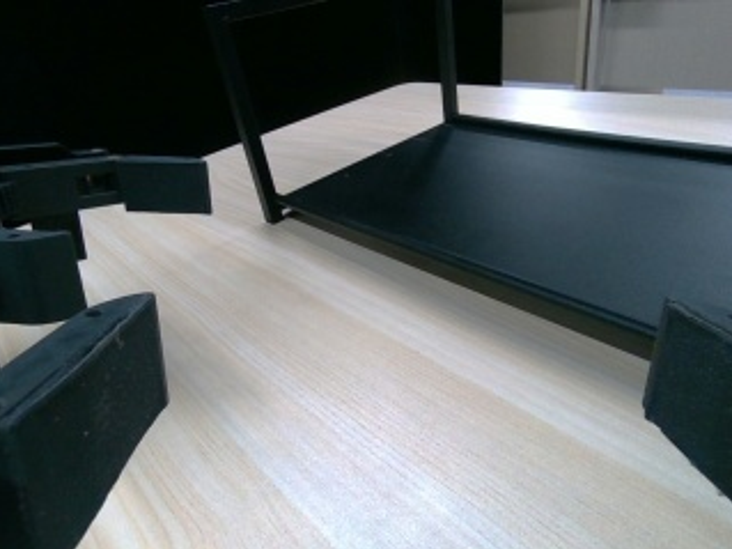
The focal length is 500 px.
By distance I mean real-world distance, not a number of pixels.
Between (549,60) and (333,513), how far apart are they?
1.659m

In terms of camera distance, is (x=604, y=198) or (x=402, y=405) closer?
(x=402, y=405)

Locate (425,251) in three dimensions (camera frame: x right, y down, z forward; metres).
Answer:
(0.037, -0.014, 0.312)

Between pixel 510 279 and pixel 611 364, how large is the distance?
7.1 cm

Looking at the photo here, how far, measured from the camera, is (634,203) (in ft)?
1.087

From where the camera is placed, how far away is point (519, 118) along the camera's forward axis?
544 millimetres

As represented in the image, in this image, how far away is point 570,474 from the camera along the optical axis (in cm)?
18.4

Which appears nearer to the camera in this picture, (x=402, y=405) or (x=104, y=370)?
(x=104, y=370)

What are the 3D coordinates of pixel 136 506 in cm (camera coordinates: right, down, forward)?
(-9.3, 9.4, 20.0)

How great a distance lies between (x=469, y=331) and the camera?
0.852 ft

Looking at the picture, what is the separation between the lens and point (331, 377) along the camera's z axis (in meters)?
0.247

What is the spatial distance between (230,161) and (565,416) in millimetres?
464

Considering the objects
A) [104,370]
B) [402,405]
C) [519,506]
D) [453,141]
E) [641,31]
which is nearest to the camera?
[104,370]

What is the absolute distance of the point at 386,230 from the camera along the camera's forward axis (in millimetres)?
344

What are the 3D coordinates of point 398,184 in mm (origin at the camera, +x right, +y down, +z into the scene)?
(26, -73, 407)

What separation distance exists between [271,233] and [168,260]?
8.2cm

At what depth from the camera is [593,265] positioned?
0.923 ft

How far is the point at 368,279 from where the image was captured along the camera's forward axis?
31.6 centimetres

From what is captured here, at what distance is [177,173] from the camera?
228 millimetres

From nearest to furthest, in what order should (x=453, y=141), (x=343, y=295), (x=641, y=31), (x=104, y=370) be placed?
(x=104, y=370), (x=343, y=295), (x=453, y=141), (x=641, y=31)

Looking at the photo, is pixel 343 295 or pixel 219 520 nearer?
pixel 219 520

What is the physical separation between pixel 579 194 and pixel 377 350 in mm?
195

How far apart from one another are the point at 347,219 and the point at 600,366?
202 millimetres
